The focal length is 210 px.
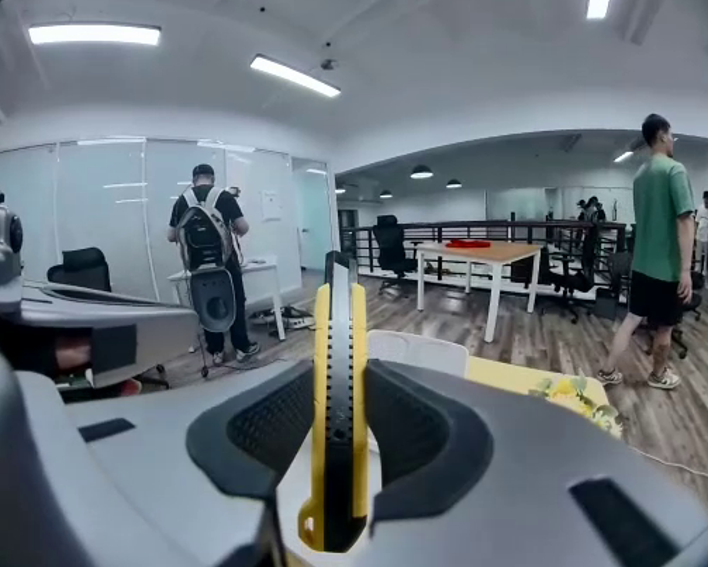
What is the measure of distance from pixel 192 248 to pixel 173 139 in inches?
80.60

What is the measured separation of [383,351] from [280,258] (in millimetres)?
3425

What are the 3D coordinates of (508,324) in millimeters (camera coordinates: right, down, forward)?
(1628, 461, 2000)

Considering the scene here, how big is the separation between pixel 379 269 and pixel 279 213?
2328mm

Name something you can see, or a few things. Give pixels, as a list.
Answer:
- yellow utility knife (339,310)

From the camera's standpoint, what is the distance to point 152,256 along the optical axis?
6.520 ft

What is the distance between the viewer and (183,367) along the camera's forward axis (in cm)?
153.0

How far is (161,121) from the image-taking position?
167.6 cm

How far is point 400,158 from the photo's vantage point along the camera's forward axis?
3346 mm

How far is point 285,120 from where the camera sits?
306.5 cm

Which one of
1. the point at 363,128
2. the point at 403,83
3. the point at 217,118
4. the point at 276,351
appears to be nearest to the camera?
the point at 276,351

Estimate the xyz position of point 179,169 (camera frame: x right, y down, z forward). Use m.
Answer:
(-2.290, -1.446, 2.032)

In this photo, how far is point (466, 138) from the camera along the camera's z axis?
2516 millimetres

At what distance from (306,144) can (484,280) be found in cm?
402.0

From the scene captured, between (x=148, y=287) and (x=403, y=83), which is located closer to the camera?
(x=148, y=287)

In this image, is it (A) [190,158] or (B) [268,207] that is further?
(B) [268,207]

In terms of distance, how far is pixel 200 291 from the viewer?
138.4 cm

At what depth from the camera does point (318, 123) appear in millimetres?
3614
